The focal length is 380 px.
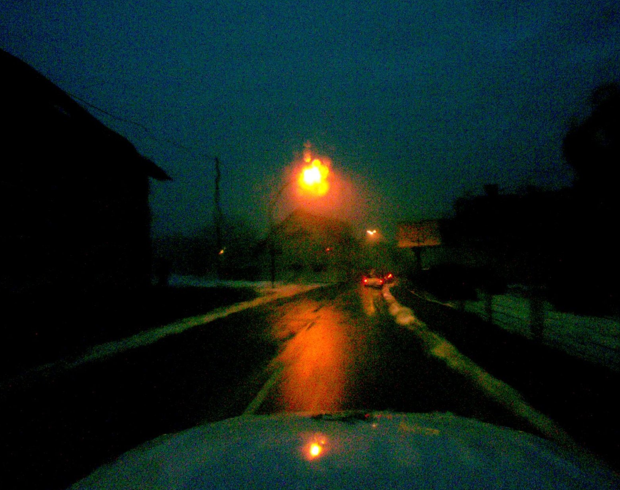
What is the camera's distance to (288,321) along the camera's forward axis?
11.1 metres

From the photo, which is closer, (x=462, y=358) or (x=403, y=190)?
(x=462, y=358)

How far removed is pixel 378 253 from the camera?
25271mm

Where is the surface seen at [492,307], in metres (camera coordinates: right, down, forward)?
(4.51, 1.52, 9.15)

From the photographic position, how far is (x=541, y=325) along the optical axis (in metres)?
6.77

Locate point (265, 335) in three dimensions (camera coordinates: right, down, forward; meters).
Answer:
(-1.02, 2.08, 8.90)

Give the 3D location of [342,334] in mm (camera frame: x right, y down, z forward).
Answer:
(756, 2056, 8774)

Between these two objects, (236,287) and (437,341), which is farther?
(236,287)

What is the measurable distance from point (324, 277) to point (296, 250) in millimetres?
5377

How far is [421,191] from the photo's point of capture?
24.5 m

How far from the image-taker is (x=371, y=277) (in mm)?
35888

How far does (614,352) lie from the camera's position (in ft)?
17.0

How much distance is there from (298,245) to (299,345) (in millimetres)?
44720

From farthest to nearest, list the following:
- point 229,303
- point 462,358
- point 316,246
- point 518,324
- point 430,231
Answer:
point 316,246 > point 430,231 > point 229,303 > point 518,324 > point 462,358

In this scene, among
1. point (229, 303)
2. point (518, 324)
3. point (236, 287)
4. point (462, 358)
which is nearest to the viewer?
point (462, 358)

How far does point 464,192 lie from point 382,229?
18.6ft

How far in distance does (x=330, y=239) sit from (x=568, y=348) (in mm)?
45221

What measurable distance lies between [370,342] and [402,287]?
1785 cm

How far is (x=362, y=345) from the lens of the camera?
7.38 meters

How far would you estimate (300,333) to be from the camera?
904cm

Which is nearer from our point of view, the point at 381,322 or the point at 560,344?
the point at 560,344

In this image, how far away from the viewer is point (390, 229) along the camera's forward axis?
2521cm

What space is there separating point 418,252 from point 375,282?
37.7 ft
